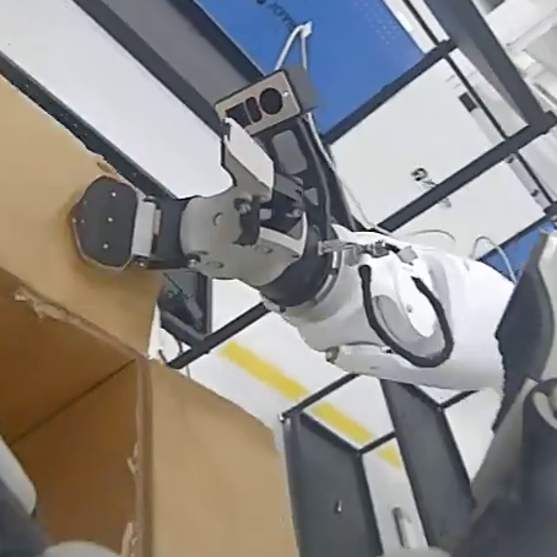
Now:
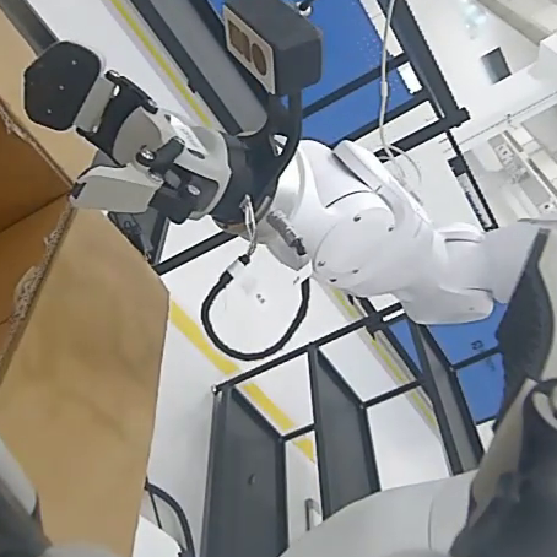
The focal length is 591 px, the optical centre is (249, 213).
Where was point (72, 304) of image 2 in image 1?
out of view
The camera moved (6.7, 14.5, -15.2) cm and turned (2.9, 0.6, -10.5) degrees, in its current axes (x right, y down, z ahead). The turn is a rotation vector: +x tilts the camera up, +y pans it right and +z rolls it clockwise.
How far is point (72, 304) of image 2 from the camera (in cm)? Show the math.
Same point in image 1: out of view, so can't triangulate
Depth by eye ≈ 39.0 cm
